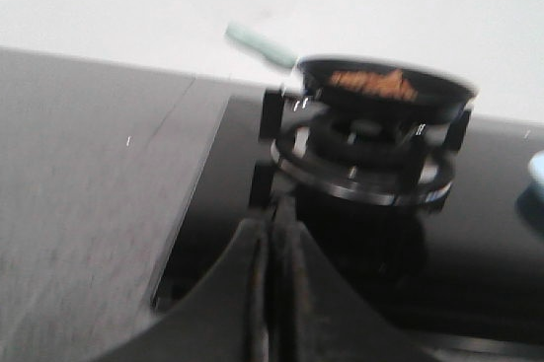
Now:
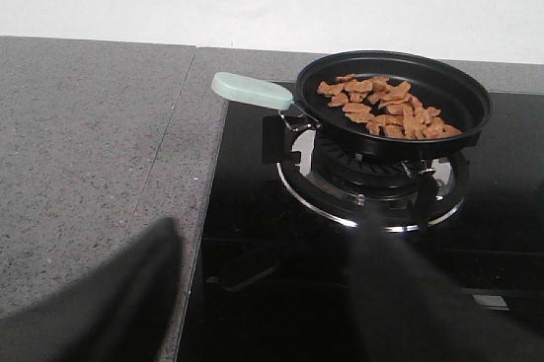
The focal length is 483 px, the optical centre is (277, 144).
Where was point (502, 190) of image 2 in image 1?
[486, 188]
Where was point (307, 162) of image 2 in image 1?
[302, 144]
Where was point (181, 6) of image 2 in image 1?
[186, 35]
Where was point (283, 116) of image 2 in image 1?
[283, 94]
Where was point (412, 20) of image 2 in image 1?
hidden
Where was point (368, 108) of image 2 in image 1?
hidden
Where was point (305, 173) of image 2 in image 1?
[300, 153]
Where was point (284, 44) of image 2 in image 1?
[279, 80]
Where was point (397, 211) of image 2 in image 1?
[388, 184]
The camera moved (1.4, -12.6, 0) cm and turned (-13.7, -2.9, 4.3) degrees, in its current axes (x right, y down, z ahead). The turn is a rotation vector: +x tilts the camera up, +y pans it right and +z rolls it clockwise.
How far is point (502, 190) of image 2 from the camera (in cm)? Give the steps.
In image 1: (486, 188)
Lens distortion: small
Without the rotation = (486, 188) rotated by (13.7, 2.9, -4.3) degrees = (517, 54)
Parallax in y = 54 - 190 = -136 px
Pixels from centre = 54 - 144 = -90 px
Depth = (focal length · move down - pixels from centre · move ahead) / parallax = (483 · (-12.6) - (-90) · 0) / (-136) = (-6085.8 - 0) / (-136) = -6085.8 / (-136) = 44.7 cm
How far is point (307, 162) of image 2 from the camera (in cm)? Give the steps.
In image 1: (302, 144)
Lens distortion: small
Without the rotation = (302, 144) rotated by (13.7, 2.9, -4.3) degrees = (323, 23)
Parallax in y = 23 - 162 = -139 px
Pixels from centre = 23 - 144 = -121 px
Depth = (focal length · move down - pixels from centre · move ahead) / parallax = (483 · (-12.6) - (-121) · 0) / (-139) = (-6085.8 - 0) / (-139) = -6085.8 / (-139) = 43.8 cm
